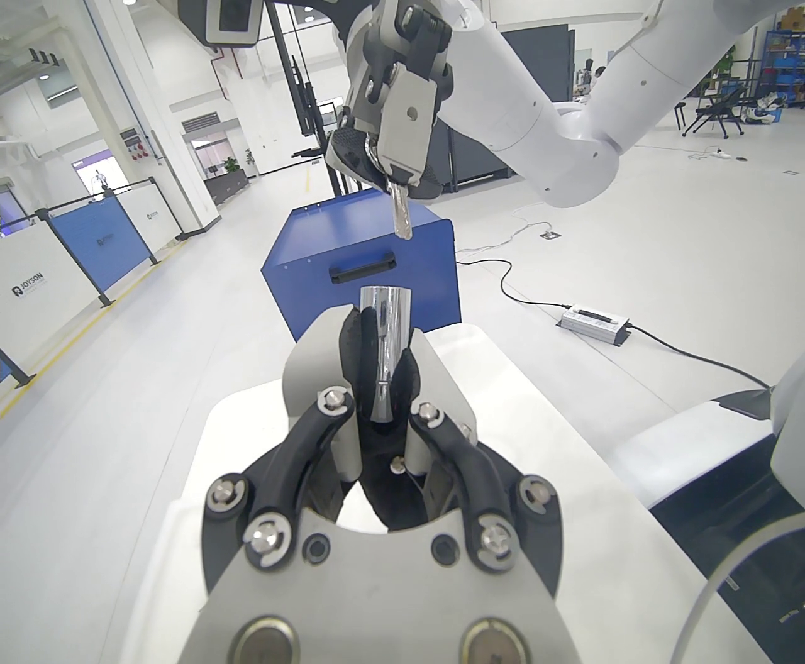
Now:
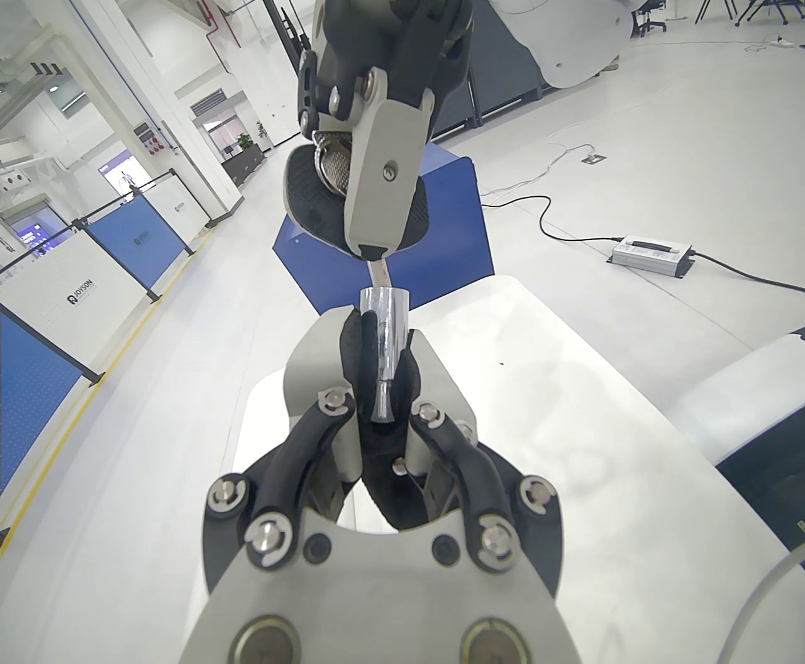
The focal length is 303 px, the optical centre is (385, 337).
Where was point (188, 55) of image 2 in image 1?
[190, 75]
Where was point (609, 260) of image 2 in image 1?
[558, 324]
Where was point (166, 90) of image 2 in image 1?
[162, 102]
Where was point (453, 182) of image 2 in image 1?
[433, 238]
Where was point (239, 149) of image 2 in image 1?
[223, 171]
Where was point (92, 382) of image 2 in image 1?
[19, 383]
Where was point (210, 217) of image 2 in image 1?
[182, 230]
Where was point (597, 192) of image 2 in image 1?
[552, 264]
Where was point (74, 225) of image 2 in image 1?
[36, 215]
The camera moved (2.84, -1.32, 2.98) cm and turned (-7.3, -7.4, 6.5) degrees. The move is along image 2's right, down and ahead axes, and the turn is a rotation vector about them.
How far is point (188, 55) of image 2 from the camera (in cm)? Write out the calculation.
In image 1: (190, 75)
Lens distortion: too large to triangulate
Depth by eye ≈ 484.4 cm
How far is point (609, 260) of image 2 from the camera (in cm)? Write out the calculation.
In image 1: (558, 324)
Lens distortion: too large to triangulate
Depth by eye ≈ 134.2 cm
